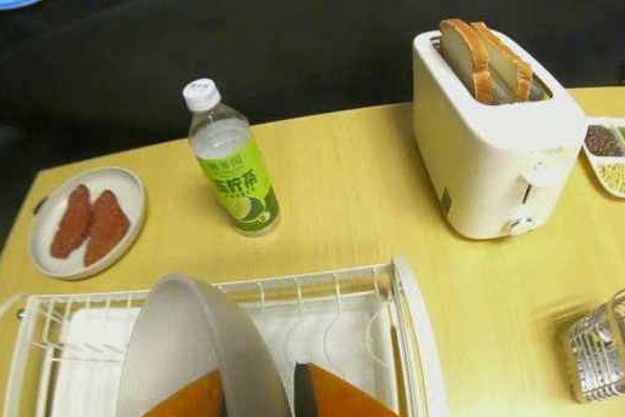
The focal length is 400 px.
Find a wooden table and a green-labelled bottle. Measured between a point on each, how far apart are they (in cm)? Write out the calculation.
Wooden table: at (508, 390), depth ≈ 29.2 cm
Green-labelled bottle: at (233, 160), depth ≈ 36.4 cm
Gap in the image plane ≈ 35.8 cm
Depth gap = 36.4 − 29.2 = 7.2 cm
Straight-line distance = √(gap in the image plane² + depth gap²) = √(35.8² + 7.2²) = 36.5 cm
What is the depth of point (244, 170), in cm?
37.8
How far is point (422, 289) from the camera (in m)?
0.39
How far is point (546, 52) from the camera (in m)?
0.56
